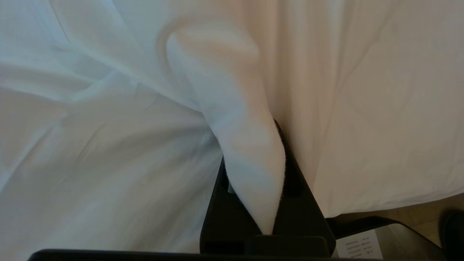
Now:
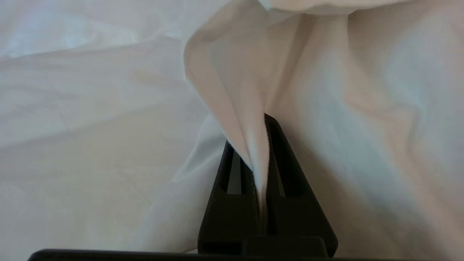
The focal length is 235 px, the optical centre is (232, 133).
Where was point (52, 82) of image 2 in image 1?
out of view
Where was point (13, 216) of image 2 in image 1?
out of view
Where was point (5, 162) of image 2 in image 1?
out of view
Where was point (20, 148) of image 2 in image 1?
out of view
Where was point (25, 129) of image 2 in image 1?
out of view
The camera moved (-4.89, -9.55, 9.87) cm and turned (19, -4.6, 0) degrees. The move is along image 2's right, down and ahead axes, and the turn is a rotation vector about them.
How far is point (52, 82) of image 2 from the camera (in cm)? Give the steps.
Match in image 1: out of view, so can't triangulate
Estimated depth ~ 15.9 cm
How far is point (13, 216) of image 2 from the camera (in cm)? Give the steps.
Match in image 1: out of view, so can't triangulate
Estimated depth ~ 11.8 cm
